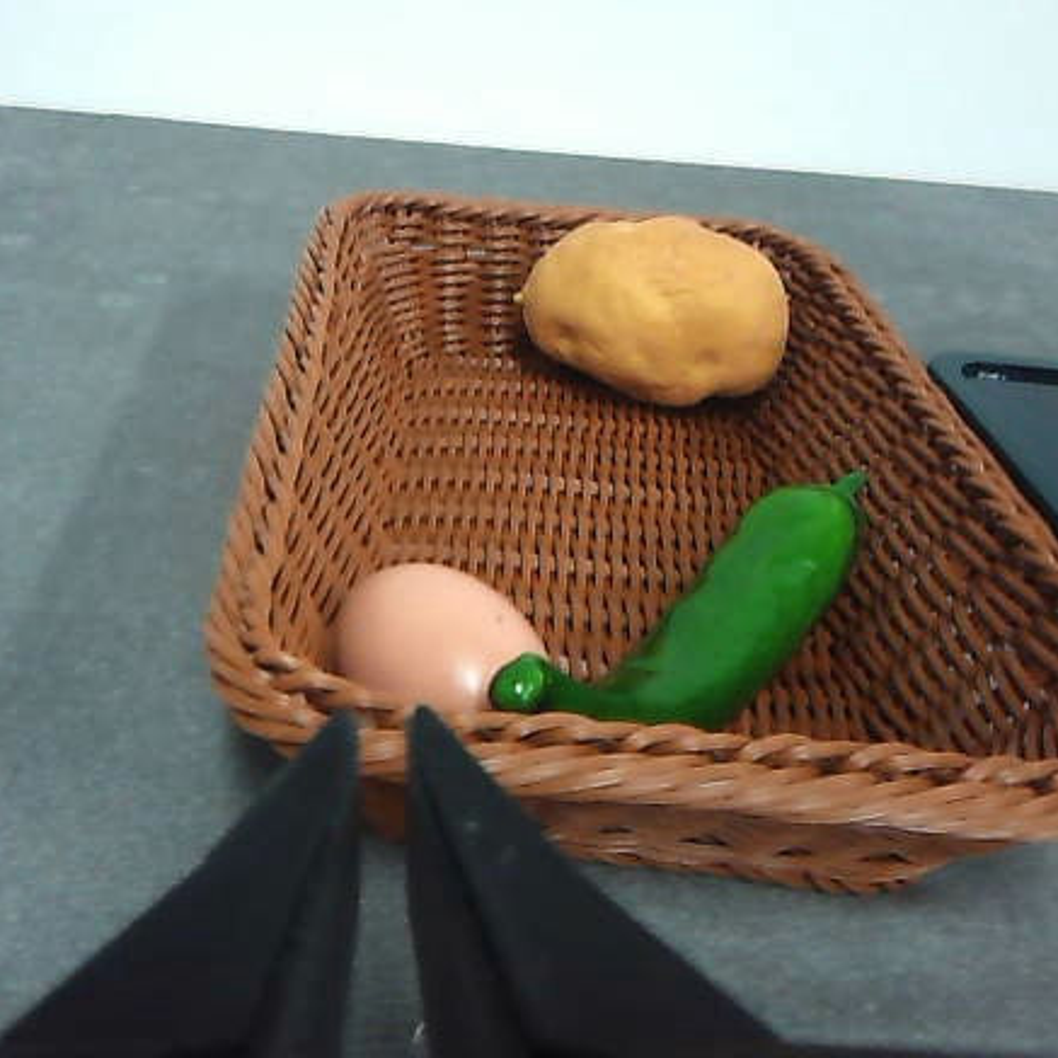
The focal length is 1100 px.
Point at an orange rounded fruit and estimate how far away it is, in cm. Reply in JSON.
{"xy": [654, 308], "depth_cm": 37.4}
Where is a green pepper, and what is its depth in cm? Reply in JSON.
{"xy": [729, 618], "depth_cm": 27.1}
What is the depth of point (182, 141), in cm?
67.0
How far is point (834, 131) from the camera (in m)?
0.72
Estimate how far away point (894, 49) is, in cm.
68.8
